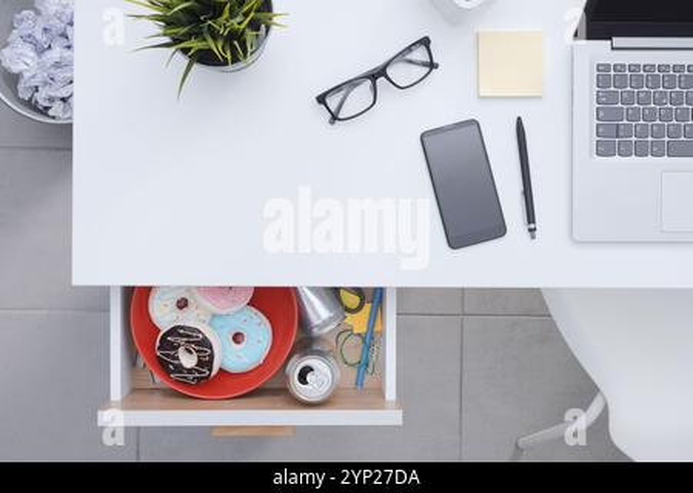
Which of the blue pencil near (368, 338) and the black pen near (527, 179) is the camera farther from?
the blue pencil
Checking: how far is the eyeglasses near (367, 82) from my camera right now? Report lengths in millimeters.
1311 millimeters
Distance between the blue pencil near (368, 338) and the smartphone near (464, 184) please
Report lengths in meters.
0.304 meters
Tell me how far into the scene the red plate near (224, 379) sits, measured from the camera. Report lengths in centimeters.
145.7 centimeters
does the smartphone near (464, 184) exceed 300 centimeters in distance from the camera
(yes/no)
no
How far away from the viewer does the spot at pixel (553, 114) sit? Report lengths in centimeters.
131.6 centimeters
